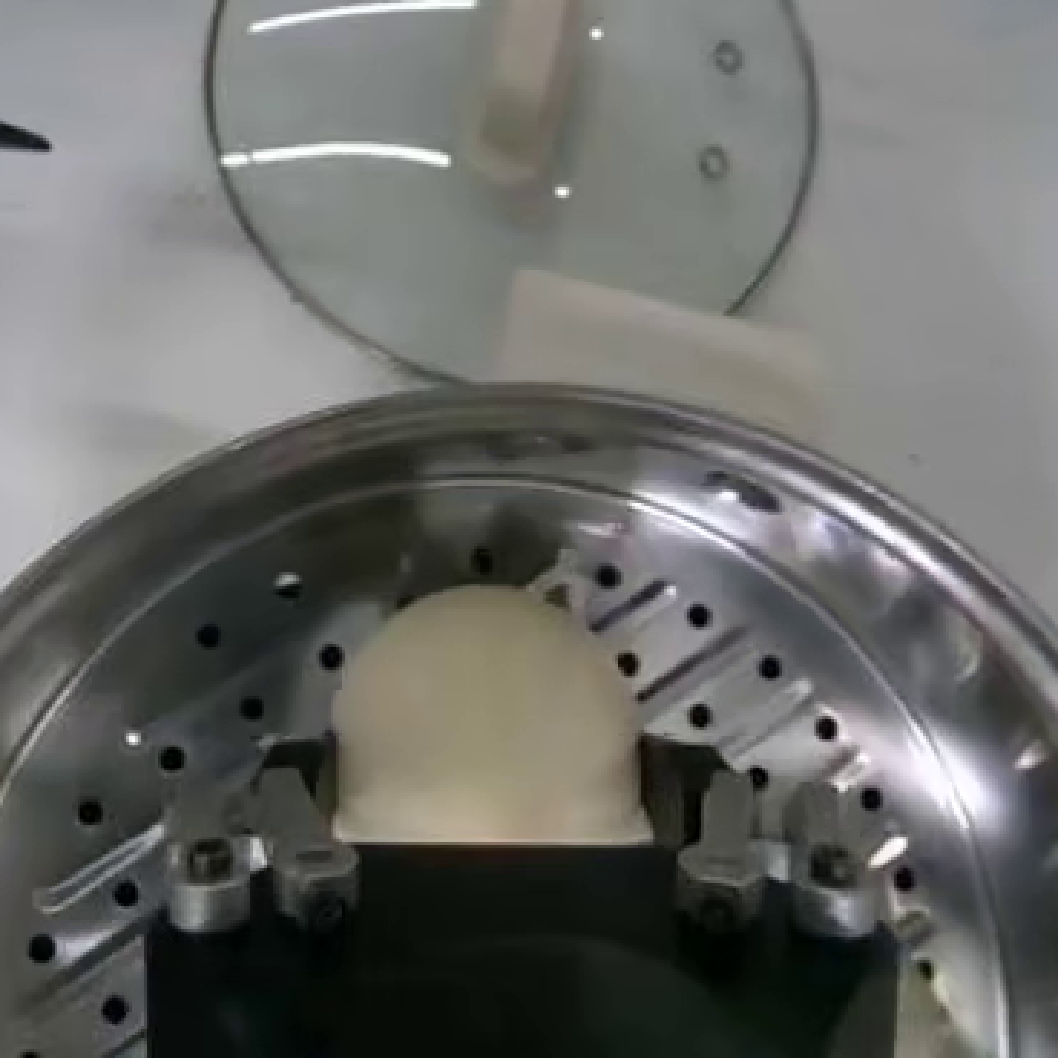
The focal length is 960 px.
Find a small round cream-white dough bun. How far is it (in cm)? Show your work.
Position in the image: (481, 705)
Edge pixels: (332, 715), (636, 715)
Apparent span = 636 - 332 = 304 px
Actual span ≈ 7.5 cm
Distance = focal length · actual span / apparent span = 960 · 7.5 / 304 = 23.7 cm
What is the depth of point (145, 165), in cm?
43.1
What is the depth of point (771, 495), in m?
0.22
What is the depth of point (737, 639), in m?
0.26
